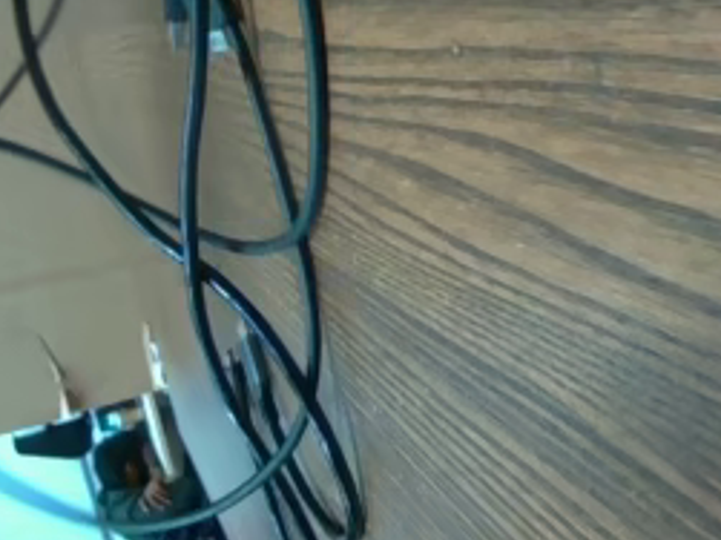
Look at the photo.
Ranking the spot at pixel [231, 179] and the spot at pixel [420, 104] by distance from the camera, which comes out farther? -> the spot at pixel [231, 179]
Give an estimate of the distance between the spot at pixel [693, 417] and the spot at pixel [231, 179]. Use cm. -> 25 cm
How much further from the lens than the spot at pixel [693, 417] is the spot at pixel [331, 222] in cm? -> 12 cm
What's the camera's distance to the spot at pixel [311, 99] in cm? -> 21 cm
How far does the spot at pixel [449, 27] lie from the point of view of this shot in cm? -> 14 cm
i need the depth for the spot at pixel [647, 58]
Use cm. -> 10 cm
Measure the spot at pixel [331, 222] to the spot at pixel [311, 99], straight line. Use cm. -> 3 cm
